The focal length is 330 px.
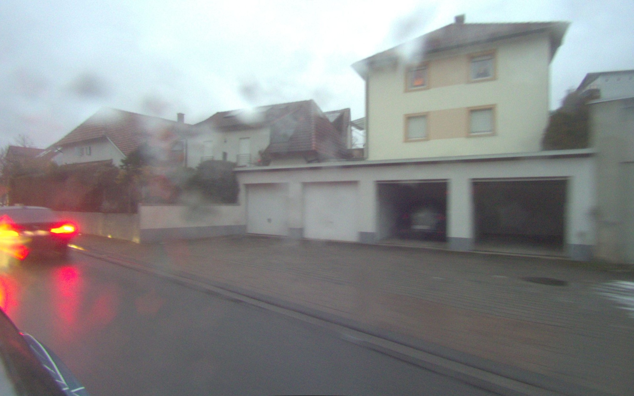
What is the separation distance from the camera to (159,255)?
1170 centimetres

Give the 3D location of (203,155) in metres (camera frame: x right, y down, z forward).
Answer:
(-8.24, -3.09, 25.10)

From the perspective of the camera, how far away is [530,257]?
897 centimetres

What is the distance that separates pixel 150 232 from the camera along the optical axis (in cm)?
1155

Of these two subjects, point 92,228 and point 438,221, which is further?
point 92,228

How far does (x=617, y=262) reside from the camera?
782 centimetres

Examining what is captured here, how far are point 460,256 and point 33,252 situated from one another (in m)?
10.7

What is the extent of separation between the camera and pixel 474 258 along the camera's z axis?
350 inches

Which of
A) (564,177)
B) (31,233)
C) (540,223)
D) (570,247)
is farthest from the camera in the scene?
(540,223)

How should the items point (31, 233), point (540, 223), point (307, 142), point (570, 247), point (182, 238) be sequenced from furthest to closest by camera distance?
point (307, 142), point (540, 223), point (182, 238), point (570, 247), point (31, 233)

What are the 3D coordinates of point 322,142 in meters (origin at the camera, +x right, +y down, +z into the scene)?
(0.70, -3.66, 22.76)

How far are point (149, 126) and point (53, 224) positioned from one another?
1211 inches

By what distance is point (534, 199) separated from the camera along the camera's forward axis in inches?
541

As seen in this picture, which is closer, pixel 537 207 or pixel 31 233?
pixel 31 233

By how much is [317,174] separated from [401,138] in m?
9.15

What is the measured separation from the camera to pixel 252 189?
13995 mm

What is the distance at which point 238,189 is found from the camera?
550 inches

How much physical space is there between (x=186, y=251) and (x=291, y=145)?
41.9 feet

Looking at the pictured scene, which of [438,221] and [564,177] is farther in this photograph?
[438,221]

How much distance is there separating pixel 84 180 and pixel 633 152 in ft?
63.5

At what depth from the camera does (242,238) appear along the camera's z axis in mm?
13578

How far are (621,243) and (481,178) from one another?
132 inches

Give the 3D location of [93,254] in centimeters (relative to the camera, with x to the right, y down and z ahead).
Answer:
(-658, 170, 993)
